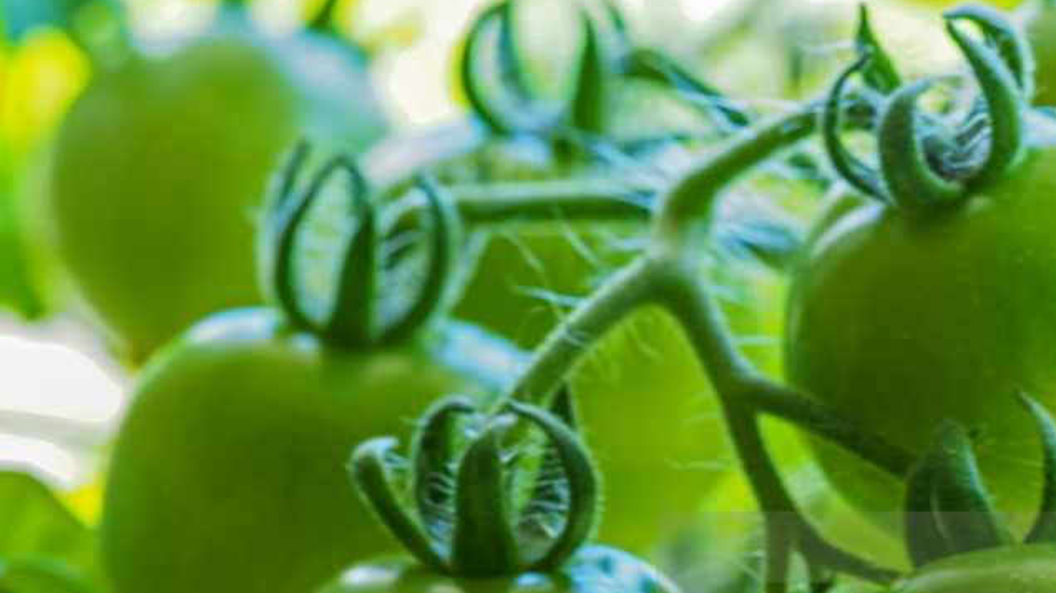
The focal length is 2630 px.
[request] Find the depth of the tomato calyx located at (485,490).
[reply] ~19.2 centimetres
